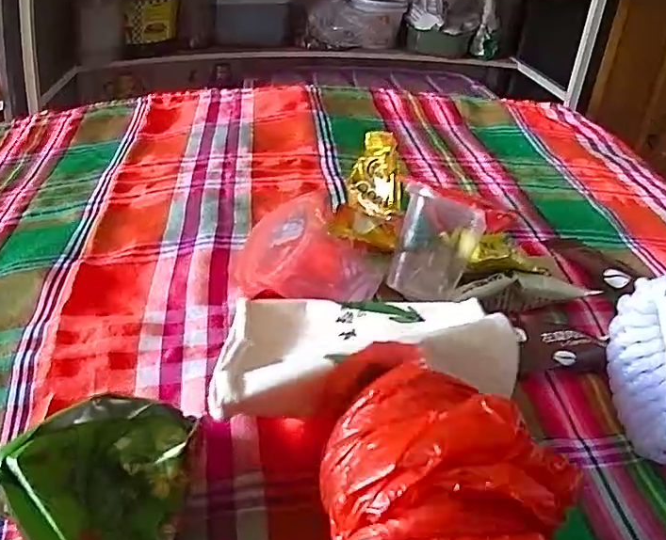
Q: Looking at this photo, what's the depth of the crumpled red plastic bag at (x=449, y=526)? In centimetres, please. Round it. Digits only.
A: 9
Q: Any idea how far the crumpled red plastic bag at (x=449, y=526) is from pixel (x=105, y=228)? In centimetres, please. Round it. Digits only.
A: 25
Q: What's the camera's distance to pixel (x=57, y=98)? In centimetres, please. Round it. Digits only.
A: 105
Q: Give me the range from the camera to pixel (x=105, y=228). In centimetres, please. Round it. Digits only.
A: 29
Q: Please tell me the depth of pixel (x=483, y=56) as seen from the camera. In centimetres, please. Round it. Digits only.
A: 128
Q: What's the distance between pixel (x=185, y=522) and pixel (x=57, y=98)? In centimetres, please. Round it. Digits only.
A: 113
Q: Need to know the nearer one: pixel (x=166, y=169) or pixel (x=518, y=312).
A: pixel (x=518, y=312)
Q: Can you tell me which is farther away, pixel (x=185, y=522) or pixel (x=128, y=191)?
A: pixel (x=128, y=191)
